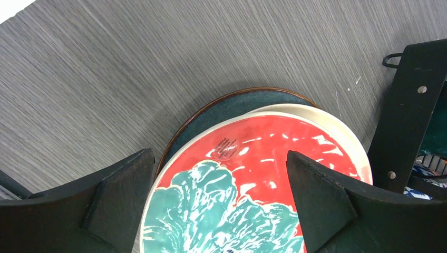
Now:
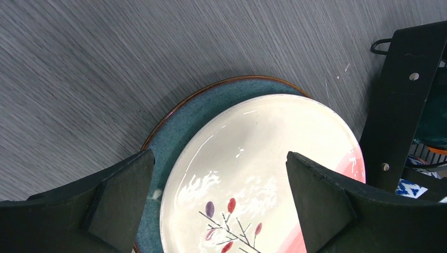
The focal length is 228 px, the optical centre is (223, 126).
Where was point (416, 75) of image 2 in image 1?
[424, 88]
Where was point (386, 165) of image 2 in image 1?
[393, 173]
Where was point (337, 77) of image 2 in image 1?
[348, 89]
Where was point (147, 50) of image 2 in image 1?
[175, 64]
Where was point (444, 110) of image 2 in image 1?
out of view
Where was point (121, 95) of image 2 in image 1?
[152, 101]
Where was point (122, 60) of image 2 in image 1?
[154, 72]
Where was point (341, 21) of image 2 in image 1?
[352, 38]
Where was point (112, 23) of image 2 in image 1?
[147, 42]
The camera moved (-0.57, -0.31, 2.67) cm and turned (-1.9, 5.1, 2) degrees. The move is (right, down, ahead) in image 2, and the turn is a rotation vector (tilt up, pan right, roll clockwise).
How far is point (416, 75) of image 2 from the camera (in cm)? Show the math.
Same point in image 1: (424, 88)
Lens distortion: small
Corrected for the turn = (424, 88) rotated by (1.9, -5.1, -2) degrees = (390, 77)
Parallax in x = 390 − 416 = -26 px
Pixels from centre = 390 − 223 = 167 px
Depth = (focal length × move right − pixels from centre × move ahead) / parallax = (228 × (-0.57) − 167 × 2.67) / (-26) = (-129.96 − 445.89) / (-26) = -575.85 / (-26) = 22.1 cm
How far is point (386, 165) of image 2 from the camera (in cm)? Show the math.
Same point in image 1: (393, 173)
Lens distortion: small
Corrected for the turn = (393, 173) rotated by (1.9, -5.1, -2) degrees = (364, 157)
Parallax in x = 364 − 386 = -22 px
Pixels from centre = 364 − 223 = 141 px
Depth = (focal length × move right − pixels from centre × move ahead) / parallax = (228 × (-0.57) − 141 × 2.67) / (-22) = (-129.96 − 376.47) / (-22) = -506.43 / (-22) = 23.0 cm
